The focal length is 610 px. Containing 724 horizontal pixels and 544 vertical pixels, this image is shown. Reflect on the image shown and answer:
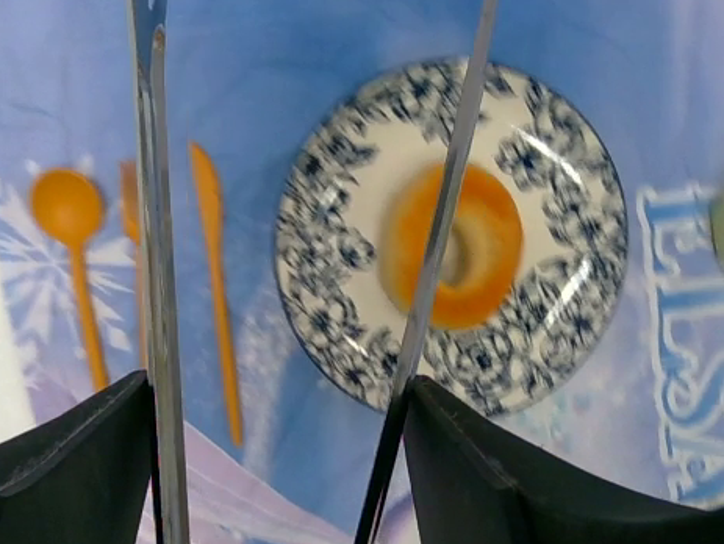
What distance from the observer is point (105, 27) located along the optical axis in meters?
0.349

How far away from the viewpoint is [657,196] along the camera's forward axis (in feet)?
1.359

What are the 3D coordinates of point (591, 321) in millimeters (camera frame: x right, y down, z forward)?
(143, 32, 395)

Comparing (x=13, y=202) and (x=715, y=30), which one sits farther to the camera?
(x=715, y=30)

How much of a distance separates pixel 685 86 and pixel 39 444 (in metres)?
0.434

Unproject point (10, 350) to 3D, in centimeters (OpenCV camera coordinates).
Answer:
(-21.4, 4.8, 35.0)

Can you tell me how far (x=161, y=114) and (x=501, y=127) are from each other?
0.670ft

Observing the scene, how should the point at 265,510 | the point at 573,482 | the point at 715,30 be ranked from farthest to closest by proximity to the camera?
the point at 715,30 > the point at 265,510 > the point at 573,482

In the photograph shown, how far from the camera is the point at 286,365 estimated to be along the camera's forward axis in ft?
1.247

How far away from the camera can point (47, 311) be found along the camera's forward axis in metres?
0.352

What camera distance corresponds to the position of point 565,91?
398 millimetres

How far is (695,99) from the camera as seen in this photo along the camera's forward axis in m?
0.414

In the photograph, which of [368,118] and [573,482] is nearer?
[573,482]

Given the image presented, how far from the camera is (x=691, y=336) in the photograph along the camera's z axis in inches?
16.75

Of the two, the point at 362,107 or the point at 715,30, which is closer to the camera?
the point at 362,107

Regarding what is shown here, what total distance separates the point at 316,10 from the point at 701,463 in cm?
39.3

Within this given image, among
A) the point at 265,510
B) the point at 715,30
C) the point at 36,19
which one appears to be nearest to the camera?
the point at 36,19

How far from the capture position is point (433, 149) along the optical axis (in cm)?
38.3

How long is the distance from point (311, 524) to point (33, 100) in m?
0.313

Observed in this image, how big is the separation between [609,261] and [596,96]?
10.4 cm

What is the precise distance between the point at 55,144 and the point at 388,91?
0.197m

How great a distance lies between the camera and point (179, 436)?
37.2cm

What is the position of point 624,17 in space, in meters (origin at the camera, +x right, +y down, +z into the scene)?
(0.161, -0.156, 0.402)
